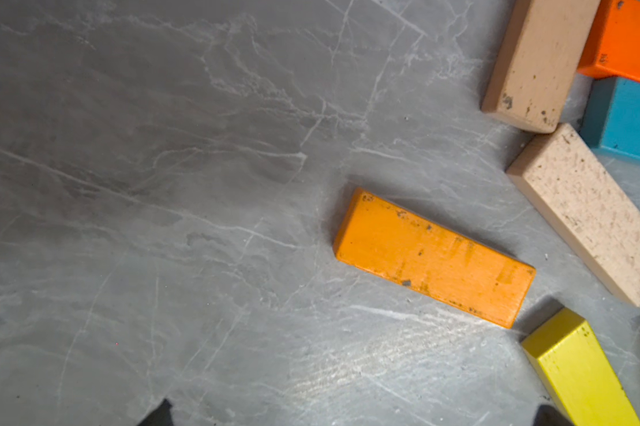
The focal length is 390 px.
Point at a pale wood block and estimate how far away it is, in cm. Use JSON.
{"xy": [559, 175], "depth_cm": 16.5}
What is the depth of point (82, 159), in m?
0.147
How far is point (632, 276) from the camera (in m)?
0.179
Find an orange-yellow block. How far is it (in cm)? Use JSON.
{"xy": [389, 242], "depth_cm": 15.7}
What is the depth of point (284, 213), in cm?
16.2
